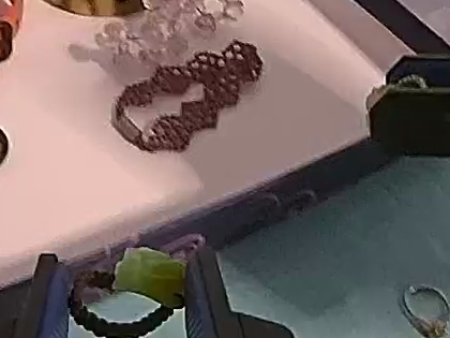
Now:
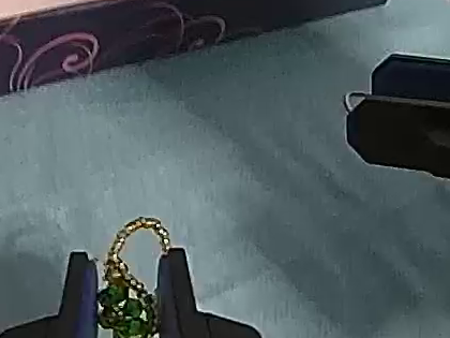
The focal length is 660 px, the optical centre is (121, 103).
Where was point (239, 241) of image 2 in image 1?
out of view
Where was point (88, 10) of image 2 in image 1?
[196, 217]
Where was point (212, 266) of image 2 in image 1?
out of view
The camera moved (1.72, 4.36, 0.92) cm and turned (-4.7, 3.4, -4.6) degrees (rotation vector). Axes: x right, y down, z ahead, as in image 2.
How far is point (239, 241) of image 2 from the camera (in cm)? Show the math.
Match in image 1: out of view, so can't triangulate
Depth by eye: about 17.3 cm
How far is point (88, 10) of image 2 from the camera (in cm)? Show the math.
Match in image 1: (196, 217)
Lens distortion: small
Without the rotation = (196, 217) rotated by (4.7, -3.4, 4.6) degrees = (149, 166)
Disparity in y = 166 - 10 = 156 px
Pixels from centre = 166 - 103 = 63 px
Depth = (focal length * move down - pixels from centre * move ahead) / disparity = (660 * 4.36 - 63 * 0.92) / 156 = (2877.6 - 57.96) / 156 = 2819.64 / 156 = 18.1 cm
